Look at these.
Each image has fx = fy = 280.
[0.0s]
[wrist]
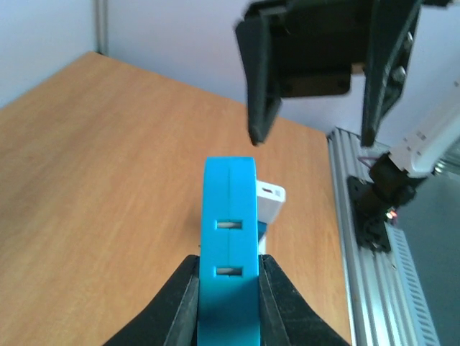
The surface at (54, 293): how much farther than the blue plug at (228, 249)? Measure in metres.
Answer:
0.274 meters
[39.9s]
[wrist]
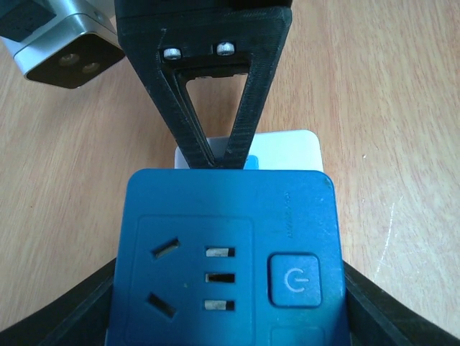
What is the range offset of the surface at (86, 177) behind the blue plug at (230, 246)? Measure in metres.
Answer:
0.119 meters
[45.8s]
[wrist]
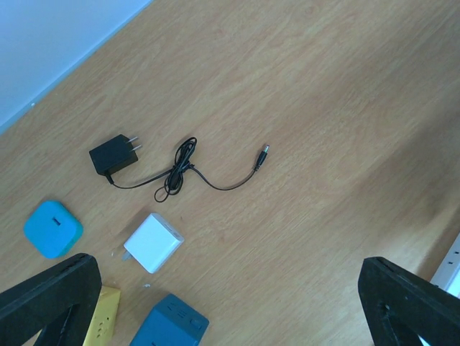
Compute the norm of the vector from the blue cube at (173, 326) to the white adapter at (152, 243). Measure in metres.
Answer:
0.092 meters
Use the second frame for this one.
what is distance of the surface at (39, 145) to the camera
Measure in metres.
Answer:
0.205 meters
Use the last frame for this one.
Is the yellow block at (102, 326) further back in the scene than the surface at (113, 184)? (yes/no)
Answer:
No
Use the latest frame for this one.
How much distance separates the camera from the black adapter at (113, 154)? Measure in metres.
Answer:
0.354 meters
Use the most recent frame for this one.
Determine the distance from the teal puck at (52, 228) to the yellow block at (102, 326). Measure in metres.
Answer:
0.139 meters
